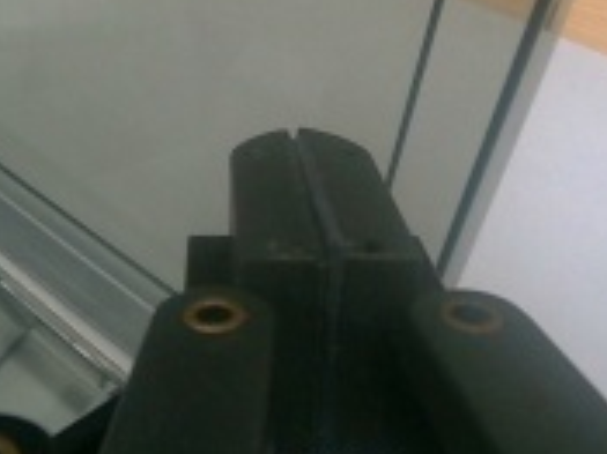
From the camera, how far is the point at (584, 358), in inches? Maybe 7.8 inches.
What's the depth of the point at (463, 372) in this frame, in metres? Around 0.067 metres.
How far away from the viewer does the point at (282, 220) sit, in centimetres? Roughly 8.7 centimetres from the viewpoint.
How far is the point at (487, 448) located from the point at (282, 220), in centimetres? Close to 3.6 centimetres.
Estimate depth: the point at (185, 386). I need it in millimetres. Roughly 63 millimetres from the viewpoint.
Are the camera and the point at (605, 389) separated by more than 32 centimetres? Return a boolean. False
